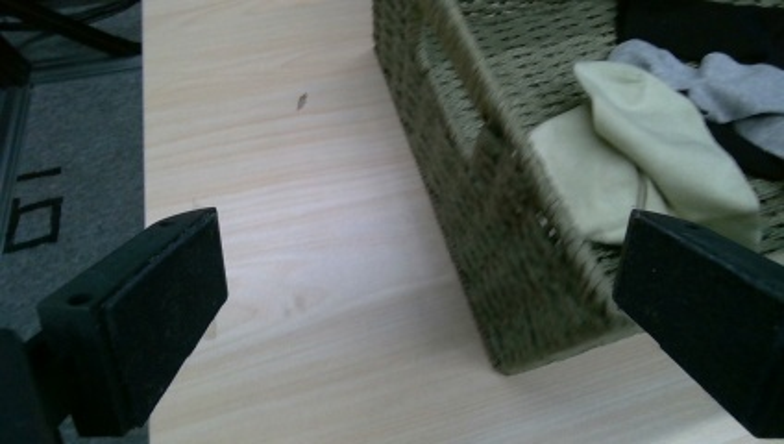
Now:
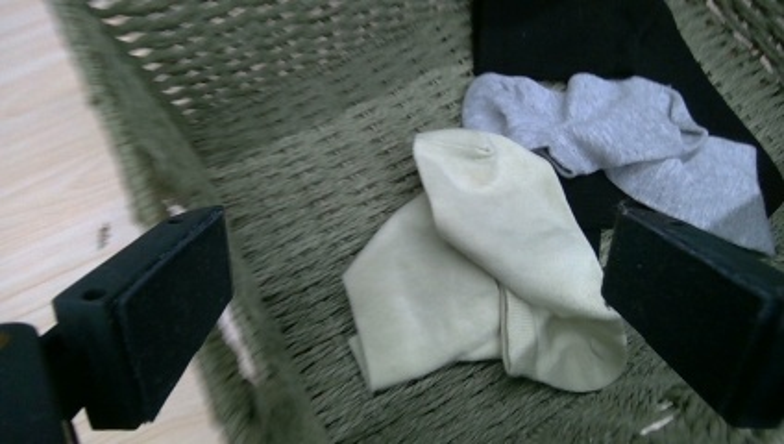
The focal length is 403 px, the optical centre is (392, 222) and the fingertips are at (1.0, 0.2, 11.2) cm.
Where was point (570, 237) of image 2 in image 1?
[708, 148]
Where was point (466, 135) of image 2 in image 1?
[620, 67]
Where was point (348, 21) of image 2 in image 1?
out of view
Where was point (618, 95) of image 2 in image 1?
[750, 71]
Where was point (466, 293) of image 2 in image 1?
[609, 180]
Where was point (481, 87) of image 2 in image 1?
[628, 46]
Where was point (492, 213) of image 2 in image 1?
[642, 121]
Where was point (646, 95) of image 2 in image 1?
[776, 73]
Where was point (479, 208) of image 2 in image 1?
[629, 116]
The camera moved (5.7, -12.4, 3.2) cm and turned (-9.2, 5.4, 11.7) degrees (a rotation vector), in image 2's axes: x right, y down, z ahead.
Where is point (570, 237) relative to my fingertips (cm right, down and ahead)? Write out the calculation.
Same point in image 1: (708, 148)
Lens distortion: small
Without the rotation = (708, 148) rotated by (9.2, -5.4, -11.7) degrees = (639, 27)
Parallax in y = 27 - 237 = -210 px
Pixels from centre = 27 - 222 = -195 px
Depth = (focal length * move down - pixels from centre * move ahead) / parallax = (403 * (-12.4) - (-195) * 3.2) / (-210) = (-4997.2 - (-624)) / (-210) = -4373.2 / (-210) = 20.8 cm
Right of the camera = (x - centre x) * depth / focal length = (570 - 392) * 20.8 / 403 = 9.2 cm
Down from the camera = (y - centre y) * depth / focal length = (237 - 222) * 20.8 / 403 = 0.8 cm
From the fingertips = (right, down, depth) - fingertips = (9.2, 0.8, 20.8) - (1.0, 0.2, 11.2) = (8.2, 0.6, 9.6) cm
Is that point where the fingertips would close? no
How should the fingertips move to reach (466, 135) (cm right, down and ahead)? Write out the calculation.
Same point in image 1: (620, 67)
Lens distortion: small
Without the rotation = (620, 67) rotated by (9.2, -5.4, -11.7) degrees = (546, -46)
Parallax in y = -46 - 135 = -181 px
Pixels from centre = -46 - 222 = -268 px
Depth = (focal length * move down - pixels from centre * move ahead) / parallax = (403 * (-12.4) - (-268) * 3.2) / (-181) = (-4997.2 - (-857.6)) / (-181) = -4139.6 / (-181) = 22.9 cm
Right of the camera = (x - centre x) * depth / focal length = (466 - 392) * 22.9 / 403 = 4.2 cm
Down from the camera = (y - centre y) * depth / focal length = (135 - 222) * 22.9 / 403 = -4.9 cm
From the fingertips = (right, down, depth) - fingertips = (4.2, -4.9, 22.9) - (1.0, 0.2, 11.2) = (3.2, -5.1, 11.7) cm
Is that point where the fingertips would close? no
